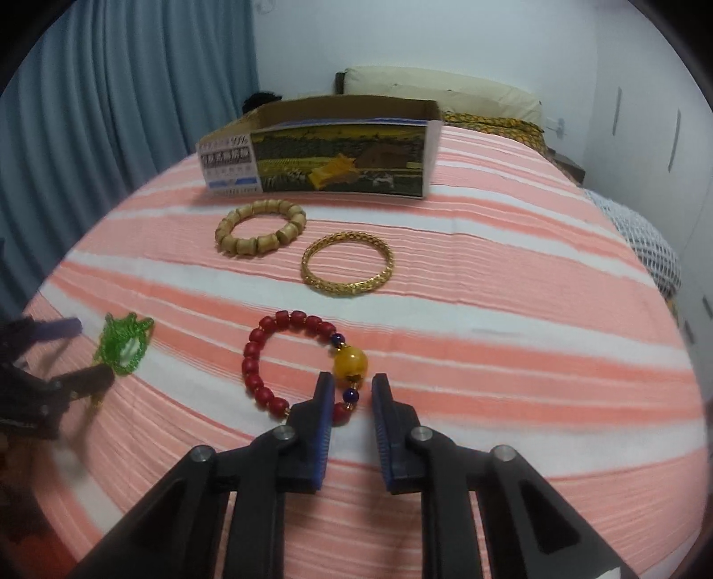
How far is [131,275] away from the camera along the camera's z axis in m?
0.210

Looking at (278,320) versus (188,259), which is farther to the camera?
(188,259)

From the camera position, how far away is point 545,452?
0.097 meters

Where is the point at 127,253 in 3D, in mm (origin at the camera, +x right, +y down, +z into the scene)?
(-270, -65, 241)

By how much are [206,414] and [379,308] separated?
118 mm

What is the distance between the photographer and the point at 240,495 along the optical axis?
0.050 m

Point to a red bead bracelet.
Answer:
[285,361]

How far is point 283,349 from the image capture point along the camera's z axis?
150mm

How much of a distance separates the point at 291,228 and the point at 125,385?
17.6cm

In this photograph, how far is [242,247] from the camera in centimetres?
20.6

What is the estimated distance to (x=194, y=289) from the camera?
18.9 cm

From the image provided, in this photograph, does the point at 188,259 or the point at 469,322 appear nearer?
the point at 469,322

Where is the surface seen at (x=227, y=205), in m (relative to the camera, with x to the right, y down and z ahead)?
(-0.146, -0.120, 0.283)

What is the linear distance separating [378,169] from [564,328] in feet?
0.727

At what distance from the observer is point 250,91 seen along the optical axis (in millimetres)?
1822

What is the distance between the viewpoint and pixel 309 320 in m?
0.157

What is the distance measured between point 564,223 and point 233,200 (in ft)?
1.306

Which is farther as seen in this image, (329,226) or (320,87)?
(320,87)
